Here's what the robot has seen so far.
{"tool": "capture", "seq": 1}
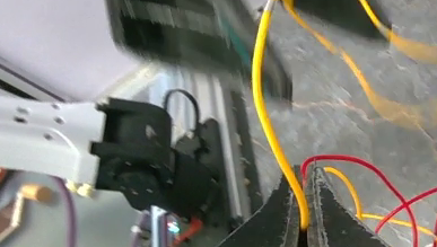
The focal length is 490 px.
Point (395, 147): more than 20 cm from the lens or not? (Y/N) Y
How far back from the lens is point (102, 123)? Estimated at 47.0 cm.
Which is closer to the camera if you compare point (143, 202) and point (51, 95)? Pretty sure it's point (143, 202).
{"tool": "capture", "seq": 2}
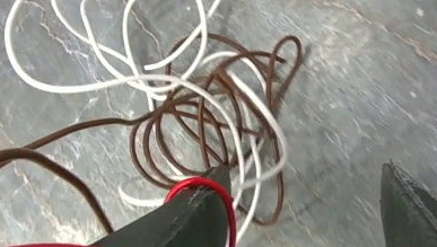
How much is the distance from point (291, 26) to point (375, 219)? About 7.9 cm apart.
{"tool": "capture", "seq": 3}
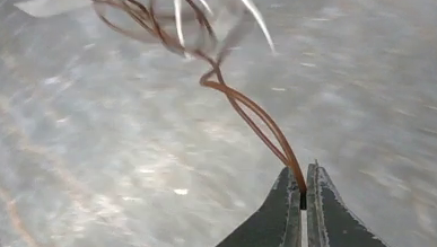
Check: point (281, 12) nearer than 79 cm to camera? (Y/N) Y
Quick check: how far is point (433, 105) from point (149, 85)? Estimated: 20.1 cm.
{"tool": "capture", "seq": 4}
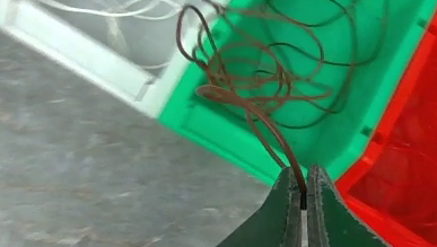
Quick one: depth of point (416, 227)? 37.7 cm.
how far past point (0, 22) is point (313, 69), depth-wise Roughly 5.5 cm.
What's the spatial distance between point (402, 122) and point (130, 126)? I'd say 21.4 cm.
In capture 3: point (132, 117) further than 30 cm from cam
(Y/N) Y
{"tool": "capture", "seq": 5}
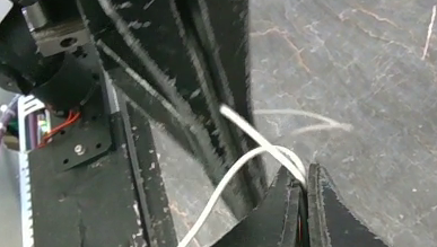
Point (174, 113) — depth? About 17.7 cm from the camera.
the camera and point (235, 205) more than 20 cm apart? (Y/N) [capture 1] Y
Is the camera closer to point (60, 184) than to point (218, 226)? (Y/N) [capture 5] N
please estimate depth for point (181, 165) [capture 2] Depth: 20.6 cm.
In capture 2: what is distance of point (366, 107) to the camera I'd say 17.2 cm.
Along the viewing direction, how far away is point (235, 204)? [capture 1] About 53.1 cm from the camera.
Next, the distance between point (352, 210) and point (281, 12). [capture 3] They're about 15.0 cm apart.
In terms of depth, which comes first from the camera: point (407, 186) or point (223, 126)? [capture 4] The nearer one is point (223, 126).
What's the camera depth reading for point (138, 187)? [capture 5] Point (138, 187) sits about 52.8 cm away.
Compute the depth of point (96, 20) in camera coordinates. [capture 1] Roughly 76.0 cm.
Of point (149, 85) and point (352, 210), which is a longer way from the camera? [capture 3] The farther one is point (149, 85).
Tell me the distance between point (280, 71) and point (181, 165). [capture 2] It's about 5.7 cm.
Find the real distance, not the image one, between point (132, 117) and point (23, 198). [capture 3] Looks like 9.4 cm.
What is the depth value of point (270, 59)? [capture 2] Close to 18.9 cm.
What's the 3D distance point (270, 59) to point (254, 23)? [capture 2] My estimate is 1.6 cm.
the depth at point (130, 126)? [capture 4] 36.3 cm or so.
